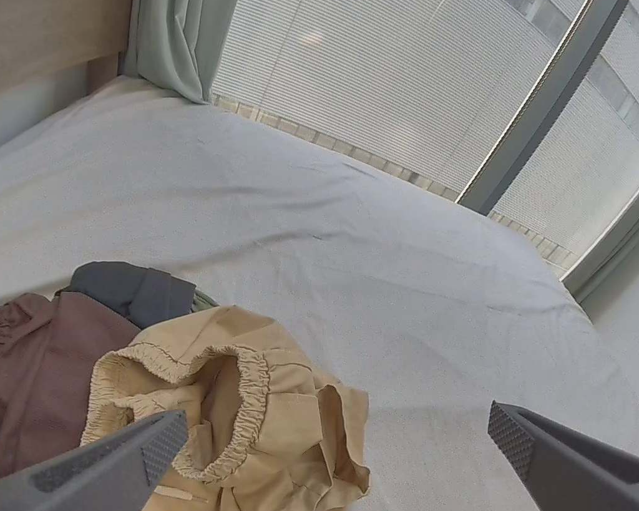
<question>Which has the larger depth value, the point at (494, 129) or the point at (558, 402)? Use a full sentence.</question>
<answer>Ranking the point at (494, 129) and the point at (558, 402) by depth, the farther comes out as the point at (494, 129).</answer>
<question>Of the point at (440, 92) and the point at (483, 324), which sits deeper in the scene? Use a full sentence.</question>
<answer>Ranking the point at (440, 92) and the point at (483, 324) by depth, the farther comes out as the point at (440, 92).</answer>
<question>depth check: the point at (290, 31) beyond the point at (555, 140)?</question>
<answer>No.</answer>
<question>How far is the point at (290, 31) away from the point at (440, 92)? Use a full sentence.</question>
<answer>The point at (290, 31) and the point at (440, 92) are 650 mm apart.</answer>
